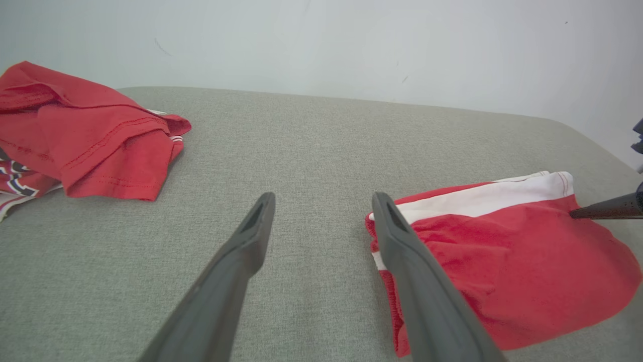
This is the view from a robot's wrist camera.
Query: Looking at this photo, what's the depth of the surface at [323, 219]? Round it.
Result: about 23 cm
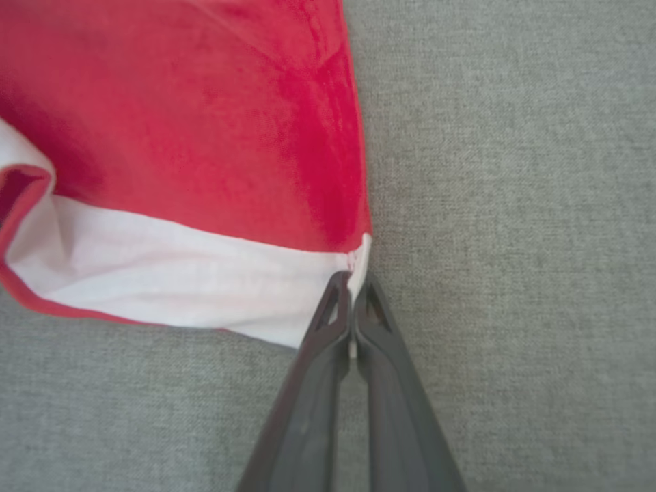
Query: Looking at this photo, what's the depth of the surface at [119, 468]? Round it.
Result: about 10 cm
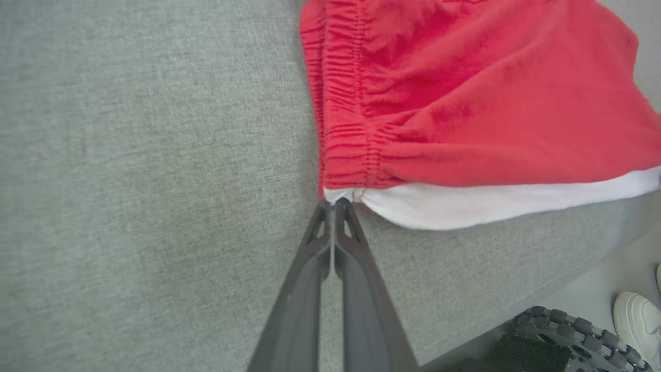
Query: Looking at this photo, what's the depth of the surface at [539, 74]? Round it.
Result: about 16 cm
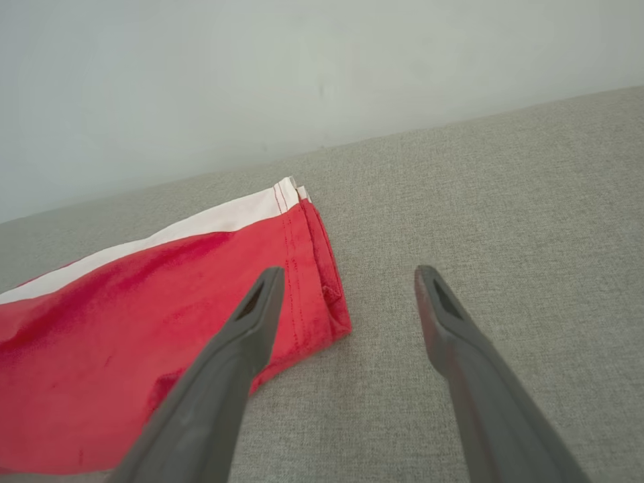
Query: Looking at this photo, what's the depth of the surface at [292, 119]? Round it.
Result: about 45 cm
